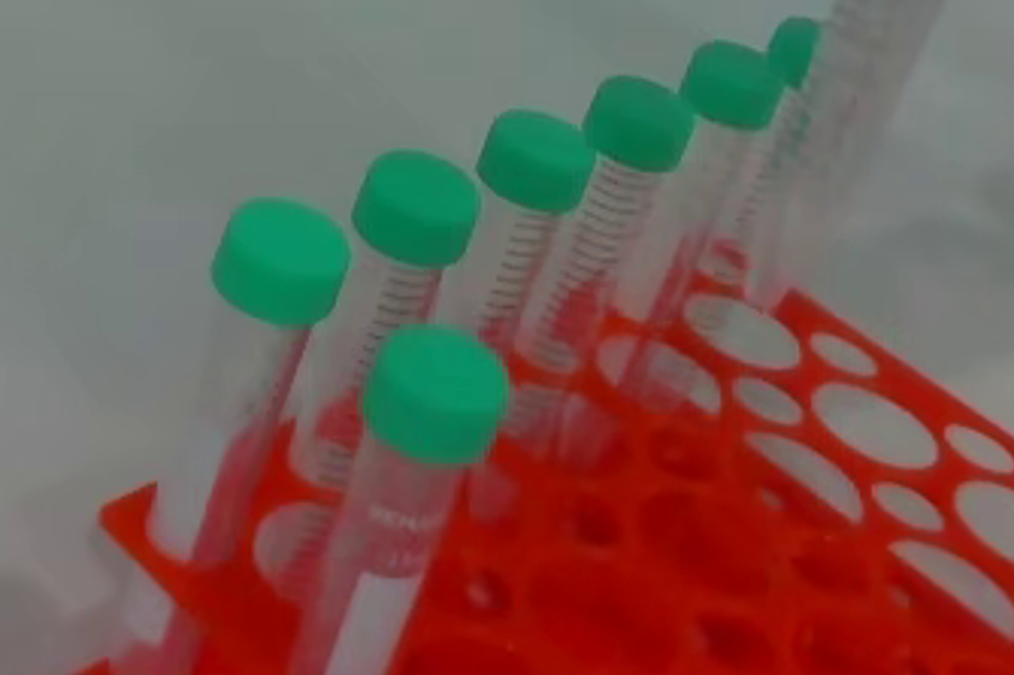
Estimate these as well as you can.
Tell me how wide the green cap seen at 437,391 is. In centimetres, please. Tell me briefly.

About 1.9 cm.

If you stretched a string from the test tube seen at 283,255 straight to the green cap seen at 437,391, how long would it be, in centimetres? Tell me briefly.

My estimate is 3.4 cm.

What's the camera's distance to the green cap seen at 437,391, in centimetres? Tell me briefly.

26.5 cm, roughly.

